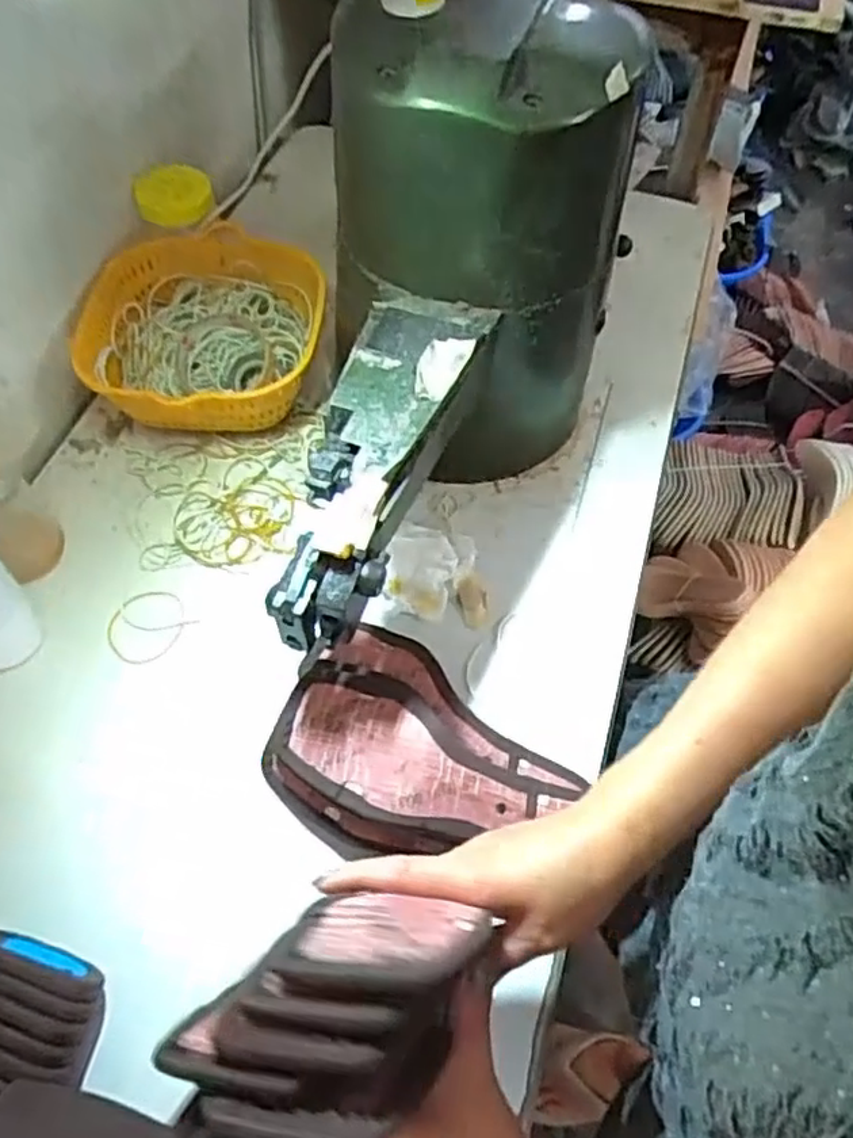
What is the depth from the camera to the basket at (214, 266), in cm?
73.3
